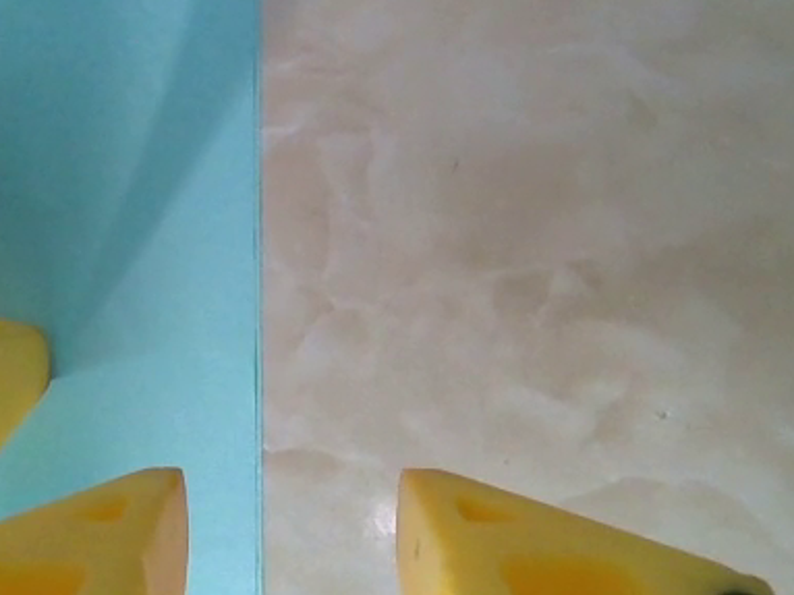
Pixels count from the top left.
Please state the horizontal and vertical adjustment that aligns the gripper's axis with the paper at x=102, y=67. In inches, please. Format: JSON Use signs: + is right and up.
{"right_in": -1.7, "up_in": 0.7}
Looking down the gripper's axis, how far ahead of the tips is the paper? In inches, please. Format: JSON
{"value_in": 4.6}
